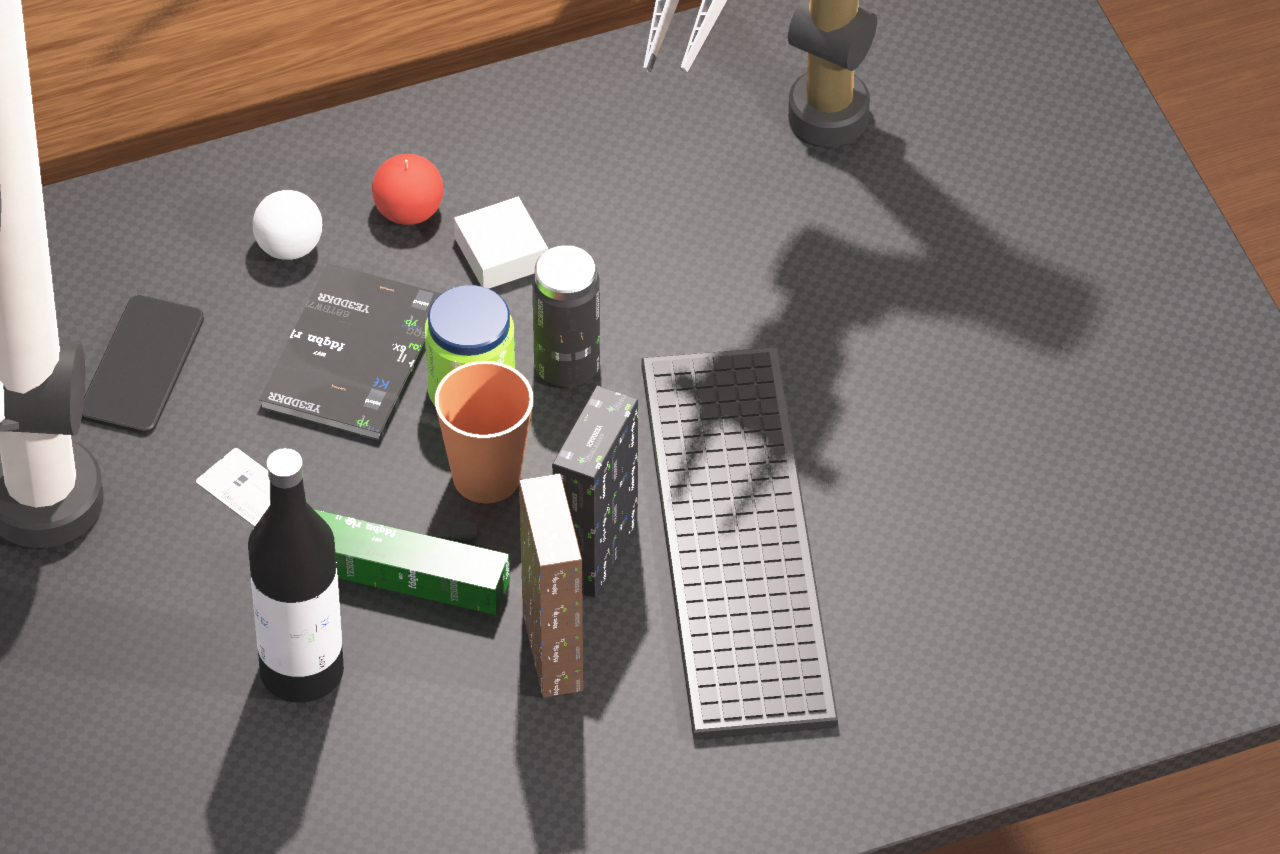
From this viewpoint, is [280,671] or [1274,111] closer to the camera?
[280,671]

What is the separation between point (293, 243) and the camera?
4950 millimetres

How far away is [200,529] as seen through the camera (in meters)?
4.790

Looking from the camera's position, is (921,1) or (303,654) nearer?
(303,654)

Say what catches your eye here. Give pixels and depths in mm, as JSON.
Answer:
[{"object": "box", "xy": [601, 481], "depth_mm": 4631}]

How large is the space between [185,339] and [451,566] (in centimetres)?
39.2

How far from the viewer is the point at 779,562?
4746mm

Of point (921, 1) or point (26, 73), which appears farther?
point (921, 1)

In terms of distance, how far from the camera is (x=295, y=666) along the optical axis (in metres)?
4.625

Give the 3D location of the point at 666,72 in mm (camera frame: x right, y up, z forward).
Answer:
(26, 351, 5146)

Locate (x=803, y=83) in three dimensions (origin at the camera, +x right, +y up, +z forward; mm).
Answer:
(160, 336, 5090)

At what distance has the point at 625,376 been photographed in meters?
4.904

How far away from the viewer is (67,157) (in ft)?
16.968

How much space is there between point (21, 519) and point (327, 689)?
334 mm

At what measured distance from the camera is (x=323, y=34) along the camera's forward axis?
517.1 centimetres

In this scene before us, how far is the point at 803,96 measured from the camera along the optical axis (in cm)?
507.9

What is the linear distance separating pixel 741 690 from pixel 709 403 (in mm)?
333

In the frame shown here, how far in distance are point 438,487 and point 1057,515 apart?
57.4 centimetres
